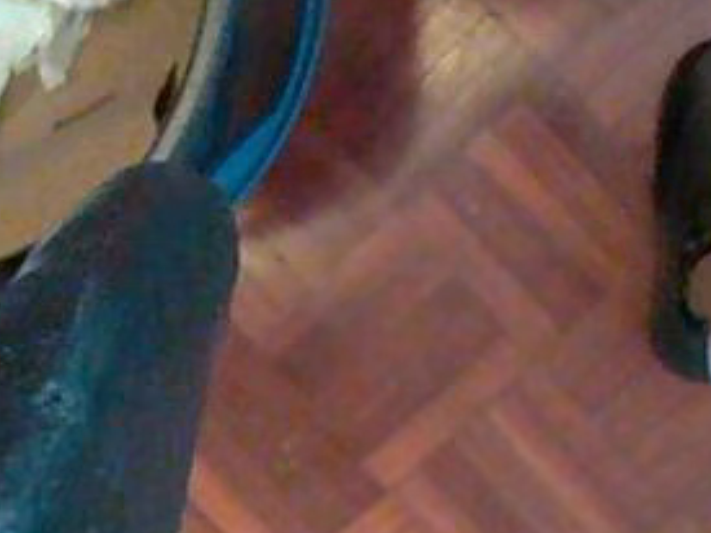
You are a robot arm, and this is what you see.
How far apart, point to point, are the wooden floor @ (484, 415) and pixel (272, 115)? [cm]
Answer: 27 cm
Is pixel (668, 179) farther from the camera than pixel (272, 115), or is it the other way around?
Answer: pixel (668, 179)
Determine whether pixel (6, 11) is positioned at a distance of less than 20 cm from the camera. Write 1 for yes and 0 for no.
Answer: 0
